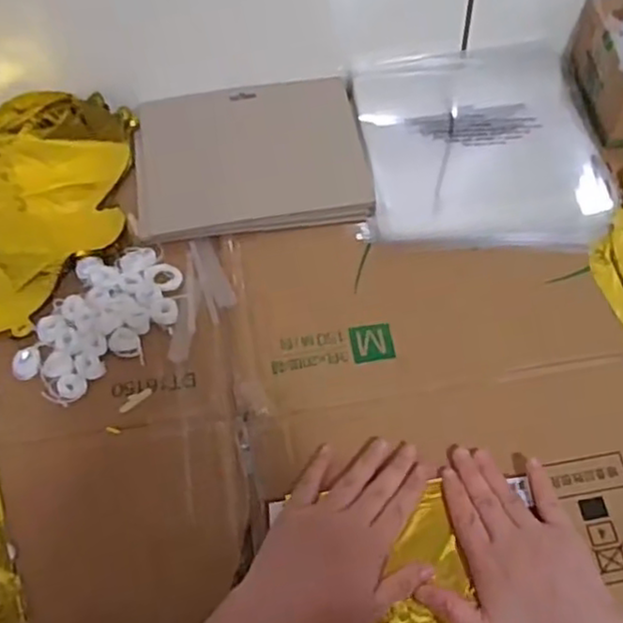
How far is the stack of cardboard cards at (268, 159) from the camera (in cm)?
61.5
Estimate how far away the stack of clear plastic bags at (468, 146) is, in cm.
62.0
